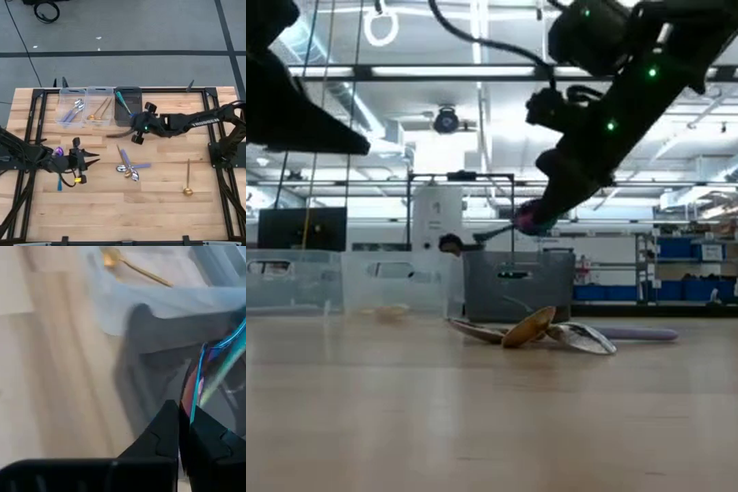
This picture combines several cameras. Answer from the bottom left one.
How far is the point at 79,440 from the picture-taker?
0.21 metres

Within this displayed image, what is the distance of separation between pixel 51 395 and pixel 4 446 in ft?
0.17

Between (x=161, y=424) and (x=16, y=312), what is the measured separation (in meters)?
0.21

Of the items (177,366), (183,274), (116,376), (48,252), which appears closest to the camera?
(116,376)

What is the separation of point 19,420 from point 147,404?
0.362ft

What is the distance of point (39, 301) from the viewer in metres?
0.25

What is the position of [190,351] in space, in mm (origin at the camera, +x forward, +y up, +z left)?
(274, 21, -82)

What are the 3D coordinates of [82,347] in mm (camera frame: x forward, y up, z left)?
(243, 22, 39)

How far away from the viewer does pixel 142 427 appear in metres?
0.22

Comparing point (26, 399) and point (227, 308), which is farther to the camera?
point (227, 308)

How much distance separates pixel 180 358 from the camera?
266 millimetres

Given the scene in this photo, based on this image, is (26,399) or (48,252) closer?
(26,399)

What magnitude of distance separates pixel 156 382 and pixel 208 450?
18.4 cm

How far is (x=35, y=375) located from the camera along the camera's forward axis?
0.22 meters

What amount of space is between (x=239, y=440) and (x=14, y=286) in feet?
0.84

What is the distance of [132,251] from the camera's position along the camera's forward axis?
0.32 meters

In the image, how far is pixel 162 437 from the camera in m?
0.07

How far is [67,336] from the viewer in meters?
0.24

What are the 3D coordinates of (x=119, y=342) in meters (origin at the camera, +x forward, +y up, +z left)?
(0.256, 0.028, 0.003)

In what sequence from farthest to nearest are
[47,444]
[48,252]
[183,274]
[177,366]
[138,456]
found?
[183,274] > [48,252] > [177,366] > [47,444] > [138,456]

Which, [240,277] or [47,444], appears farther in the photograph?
[240,277]

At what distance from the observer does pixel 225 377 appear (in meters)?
0.27

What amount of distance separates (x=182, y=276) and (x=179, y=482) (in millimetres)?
269
